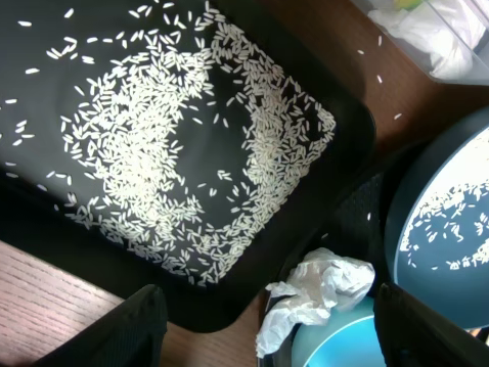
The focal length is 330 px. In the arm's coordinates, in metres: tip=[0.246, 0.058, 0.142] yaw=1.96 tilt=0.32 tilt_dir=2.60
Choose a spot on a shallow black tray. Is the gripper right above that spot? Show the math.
Shallow black tray: pixel (6, 209)
Going straight down, the gripper lands at: (215, 178)
Gap right in the picture ≈ -0.125 m
Gap up in the picture ≈ -0.010 m
Picture right, in the arm's axes = (cos(yaw), sin(yaw)) = (cos(1.96), sin(1.96)) = (-0.379, 0.925)
Picture up, in the arm's axes = (-sin(yaw), cos(yaw)) = (-0.925, -0.379)
Move = gap right × picture right + gap up × picture up = -0.125 × (-0.379, 0.925) + (-0.010) × (-0.925, -0.379) = (0.057, -0.112) m
Goal = tip + move = (0.246, 0.058) + (0.057, -0.112) = (0.303, -0.054) m
Length of the move = √(0.057² + (-0.112)²) = 0.126 m
Lined up (within 0.02 m)? 0.126 ≥ 0.02, so no
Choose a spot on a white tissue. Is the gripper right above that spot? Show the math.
White tissue: pixel (331, 279)
Going straight down, the gripper lands at: (215, 178)
Gap right in the picture ≈ 0.078 m
Gap up in the picture ≈ -0.073 m
Picture right, in the arm's axes = (cos(yaw), sin(yaw)) = (cos(1.96), sin(1.96)) = (-0.379, 0.925)
Picture up, in the arm's axes = (-sin(yaw), cos(yaw)) = (-0.925, -0.379)
Move = gap right × picture right + gap up × picture up = 0.078 × (-0.379, 0.925) + (-0.073) × (-0.925, -0.379) = (0.038, 0.100) m
Goal = tip + move = (0.246, 0.058) + (0.038, 0.100) = (0.284, 0.158) m
Length of the move = √(0.038² + 0.100²) = 0.107 m
Lined up (within 0.02 m)? 0.107 ≥ 0.02, so no
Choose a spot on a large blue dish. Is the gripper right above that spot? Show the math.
Large blue dish: pixel (479, 294)
Going straight down, the gripper lands at: (215, 178)
Gap right in the picture ≈ 0.233 m
Gap up in the picture ≈ -0.118 m
Picture right, in the arm's axes = (cos(yaw), sin(yaw)) = (cos(1.96), sin(1.96)) = (-0.379, 0.925)
Picture up, in the arm's axes = (-sin(yaw), cos(yaw)) = (-0.925, -0.379)
Move = gap right × picture right + gap up × picture up = 0.233 × (-0.379, 0.925) + (-0.118) × (-0.925, -0.379) = (0.021, 0.260) m
Goal = tip + move = (0.246, 0.058) + (0.021, 0.260) = (0.267, 0.318) m
Length of the move = √(0.021² + 0.260²) = 0.261 m
Lined up (within 0.02 m)? 0.261 ≥ 0.02, so no
